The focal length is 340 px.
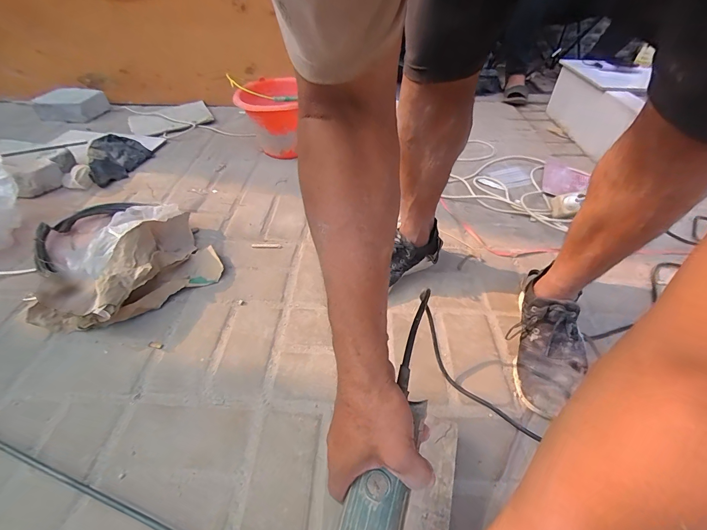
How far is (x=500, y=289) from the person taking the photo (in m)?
0.760

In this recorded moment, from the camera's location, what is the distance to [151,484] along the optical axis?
0.468 metres

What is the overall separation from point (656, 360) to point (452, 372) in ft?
1.443

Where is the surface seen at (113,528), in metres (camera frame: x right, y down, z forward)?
(-0.308, 0.338, 0.432)

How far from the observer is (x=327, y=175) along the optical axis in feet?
0.986

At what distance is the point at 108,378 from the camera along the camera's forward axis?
57.9 centimetres

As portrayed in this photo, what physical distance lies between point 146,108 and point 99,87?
23.1 centimetres

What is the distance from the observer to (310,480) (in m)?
0.482

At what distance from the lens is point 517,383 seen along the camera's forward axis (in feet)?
1.936

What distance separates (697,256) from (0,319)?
1.014 m

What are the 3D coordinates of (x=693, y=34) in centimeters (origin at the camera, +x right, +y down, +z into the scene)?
(32.7, -22.2, 32.5)

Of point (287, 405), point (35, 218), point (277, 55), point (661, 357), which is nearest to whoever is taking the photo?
point (661, 357)

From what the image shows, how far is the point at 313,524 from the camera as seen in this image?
444 millimetres

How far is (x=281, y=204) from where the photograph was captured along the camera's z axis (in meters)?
0.982

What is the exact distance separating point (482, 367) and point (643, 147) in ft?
1.341

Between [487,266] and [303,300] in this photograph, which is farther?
[487,266]

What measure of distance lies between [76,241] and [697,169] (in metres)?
1.166

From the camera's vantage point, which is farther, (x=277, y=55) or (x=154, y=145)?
(x=277, y=55)

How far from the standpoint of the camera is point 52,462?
48.6 cm

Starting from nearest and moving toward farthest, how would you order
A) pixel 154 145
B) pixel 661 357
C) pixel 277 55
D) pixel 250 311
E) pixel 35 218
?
pixel 661 357 < pixel 250 311 < pixel 35 218 < pixel 154 145 < pixel 277 55

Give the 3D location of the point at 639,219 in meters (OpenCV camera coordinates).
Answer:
(0.376, -0.060, 0.443)

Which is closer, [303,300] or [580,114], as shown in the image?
[303,300]

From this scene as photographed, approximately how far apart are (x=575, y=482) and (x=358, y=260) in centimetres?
21.6
